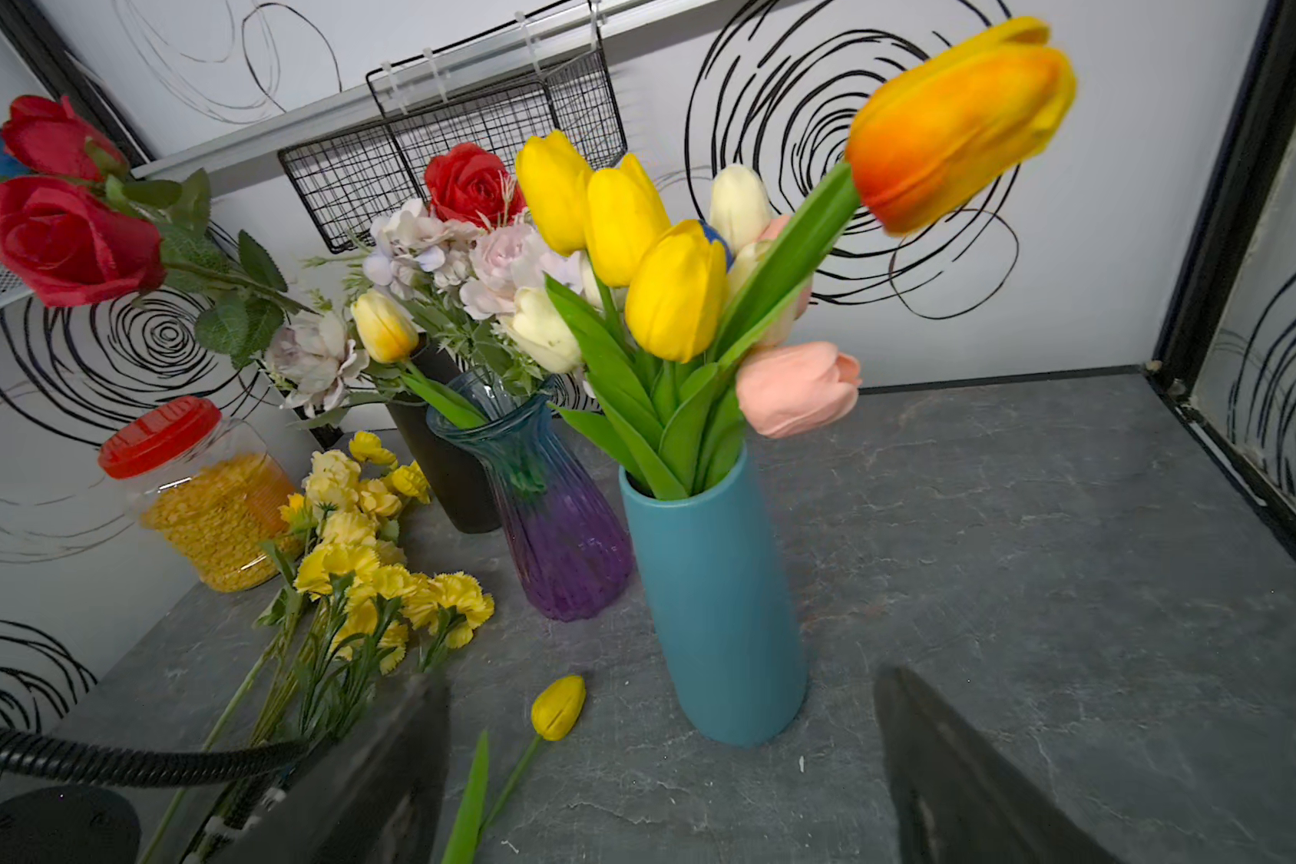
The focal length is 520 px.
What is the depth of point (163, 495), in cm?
55.8
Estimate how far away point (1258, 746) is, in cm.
29.5
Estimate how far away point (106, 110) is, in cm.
65.8
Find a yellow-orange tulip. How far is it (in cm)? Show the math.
Location: (954, 119)
Opposite edges: (921, 64), (997, 179)
Size in pixels = √((997 - 921)² + (179 - 64)²) = 138 px
Real size ≈ 2.9 cm
Depth = focal length × real size / size in pixels = 520 × 2.9 / 138 = 10.9 cm
